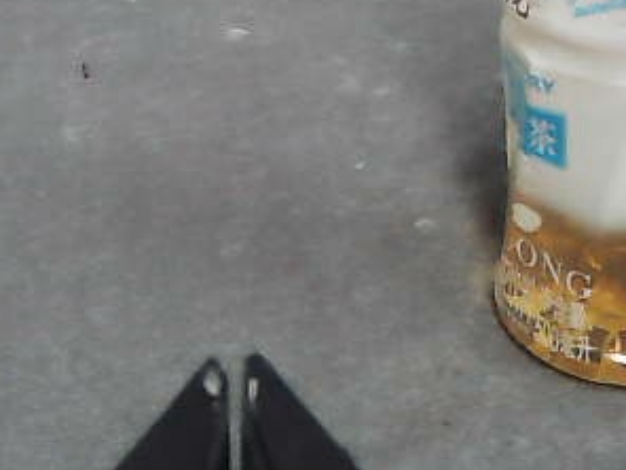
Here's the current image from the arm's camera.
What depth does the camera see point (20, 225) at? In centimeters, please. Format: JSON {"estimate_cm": 35.3}
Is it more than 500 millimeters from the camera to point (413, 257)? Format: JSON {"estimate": false}
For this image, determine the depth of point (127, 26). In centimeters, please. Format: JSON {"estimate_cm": 47.8}
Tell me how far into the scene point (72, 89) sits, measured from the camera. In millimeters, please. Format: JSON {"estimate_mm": 431}
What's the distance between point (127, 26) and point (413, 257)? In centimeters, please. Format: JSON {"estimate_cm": 23.0}
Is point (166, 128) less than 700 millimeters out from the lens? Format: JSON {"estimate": true}
